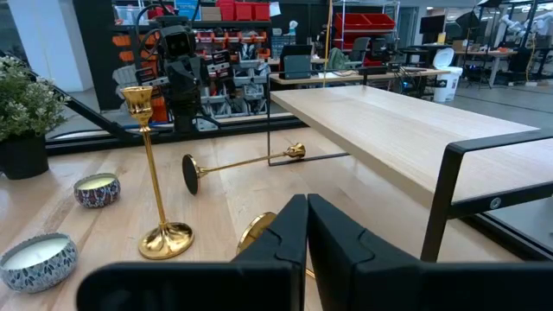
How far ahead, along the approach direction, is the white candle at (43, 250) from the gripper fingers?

around 15.1 cm

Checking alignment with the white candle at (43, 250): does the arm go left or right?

left

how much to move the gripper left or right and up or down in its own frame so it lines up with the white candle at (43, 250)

left 26.7 cm, then down 14.5 cm

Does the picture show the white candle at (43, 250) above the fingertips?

no

